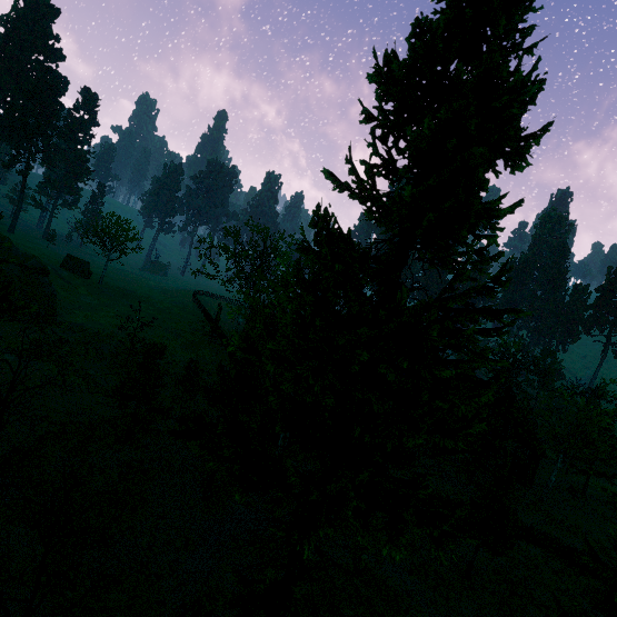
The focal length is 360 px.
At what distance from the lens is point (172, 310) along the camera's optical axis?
55.8m

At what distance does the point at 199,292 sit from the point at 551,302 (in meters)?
77.0

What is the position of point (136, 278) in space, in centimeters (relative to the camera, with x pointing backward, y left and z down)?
(-7670, 3641, -640)

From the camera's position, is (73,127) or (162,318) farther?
(73,127)

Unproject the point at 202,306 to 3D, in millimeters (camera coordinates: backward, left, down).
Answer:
(-64698, 18945, -438)

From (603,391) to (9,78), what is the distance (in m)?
117

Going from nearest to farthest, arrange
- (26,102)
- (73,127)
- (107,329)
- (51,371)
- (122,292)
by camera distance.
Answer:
(51,371) → (107,329) → (122,292) → (26,102) → (73,127)

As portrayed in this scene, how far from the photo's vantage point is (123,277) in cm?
7259

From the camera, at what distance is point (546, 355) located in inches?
2551

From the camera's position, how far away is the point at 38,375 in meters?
23.6

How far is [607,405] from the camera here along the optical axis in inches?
2936

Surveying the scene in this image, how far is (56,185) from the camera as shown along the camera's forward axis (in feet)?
259

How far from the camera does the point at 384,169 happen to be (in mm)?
11064

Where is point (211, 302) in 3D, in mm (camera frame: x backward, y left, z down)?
(-76231, 20462, -1223)

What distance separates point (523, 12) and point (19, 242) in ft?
214

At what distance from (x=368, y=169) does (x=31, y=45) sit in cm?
9148

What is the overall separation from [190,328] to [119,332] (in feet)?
39.2

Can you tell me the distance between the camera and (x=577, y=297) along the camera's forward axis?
253 feet

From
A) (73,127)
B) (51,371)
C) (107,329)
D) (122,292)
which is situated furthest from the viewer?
(73,127)

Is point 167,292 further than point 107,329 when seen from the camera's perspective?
Yes

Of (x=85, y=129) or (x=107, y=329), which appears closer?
(x=107, y=329)

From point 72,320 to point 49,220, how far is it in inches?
2250

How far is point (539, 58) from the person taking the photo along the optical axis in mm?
9109
